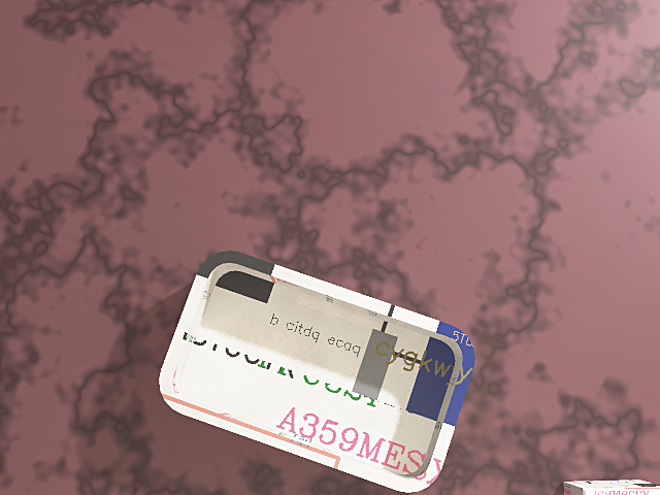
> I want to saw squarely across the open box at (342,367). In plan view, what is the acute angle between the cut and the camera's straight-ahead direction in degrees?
19
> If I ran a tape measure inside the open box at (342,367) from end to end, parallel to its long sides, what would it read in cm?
11.2
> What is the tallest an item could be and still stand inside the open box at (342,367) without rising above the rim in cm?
2.4
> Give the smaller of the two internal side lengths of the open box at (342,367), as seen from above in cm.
6.1
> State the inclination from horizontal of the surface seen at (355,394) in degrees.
0
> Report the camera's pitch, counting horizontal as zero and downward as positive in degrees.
81
